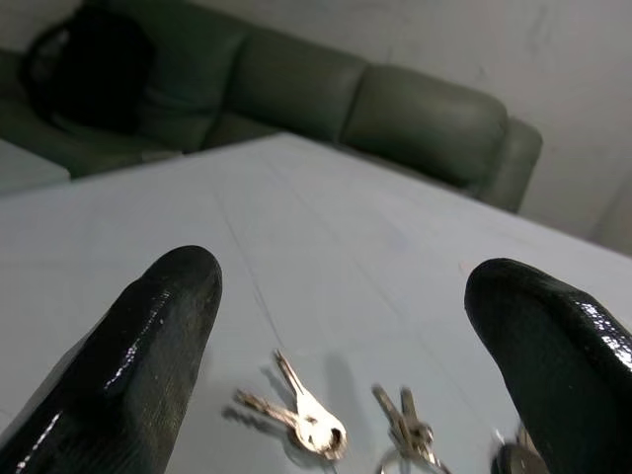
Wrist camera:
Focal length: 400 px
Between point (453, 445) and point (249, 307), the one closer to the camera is point (453, 445).
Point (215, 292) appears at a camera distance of 96 mm.
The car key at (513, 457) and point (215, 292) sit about 197 mm from each other.
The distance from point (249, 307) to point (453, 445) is 148 mm.
